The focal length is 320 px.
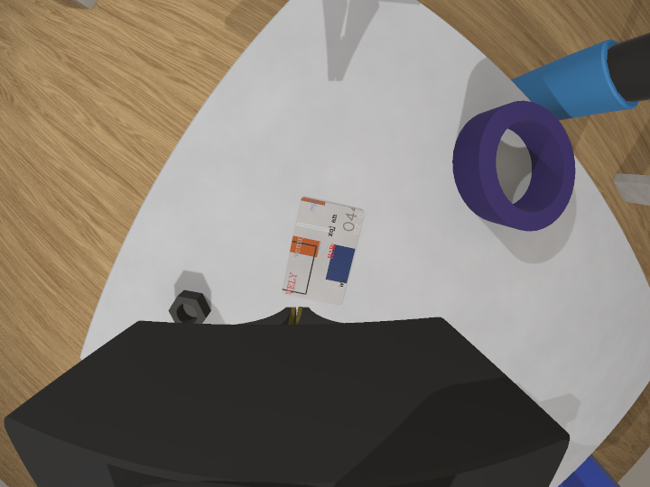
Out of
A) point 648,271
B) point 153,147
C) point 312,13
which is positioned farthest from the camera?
point 648,271

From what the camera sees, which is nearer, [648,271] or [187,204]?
[187,204]

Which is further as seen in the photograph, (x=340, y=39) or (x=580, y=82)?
(x=580, y=82)

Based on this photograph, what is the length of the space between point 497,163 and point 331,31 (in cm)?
19.2

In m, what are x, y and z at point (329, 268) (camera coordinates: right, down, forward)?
(0.004, 0.021, 0.273)

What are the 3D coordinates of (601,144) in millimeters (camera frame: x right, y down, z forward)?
(1276, -456, 1024)

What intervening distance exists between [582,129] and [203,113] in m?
1.504

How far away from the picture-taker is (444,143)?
10.06 inches

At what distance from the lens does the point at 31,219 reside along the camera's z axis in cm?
99.6

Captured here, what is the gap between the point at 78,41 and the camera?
857 mm

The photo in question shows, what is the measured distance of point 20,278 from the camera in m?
1.046

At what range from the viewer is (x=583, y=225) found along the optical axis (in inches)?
10.87

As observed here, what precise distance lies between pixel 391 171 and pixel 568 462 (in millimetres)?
626

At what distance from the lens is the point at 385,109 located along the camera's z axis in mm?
248

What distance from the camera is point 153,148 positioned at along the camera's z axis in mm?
977

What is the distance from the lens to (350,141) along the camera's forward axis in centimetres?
25.3

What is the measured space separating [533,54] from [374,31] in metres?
1.231

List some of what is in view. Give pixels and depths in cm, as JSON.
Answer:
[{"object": "card", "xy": [321, 251], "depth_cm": 26.9}, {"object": "nut", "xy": [195, 302], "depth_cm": 25.8}]
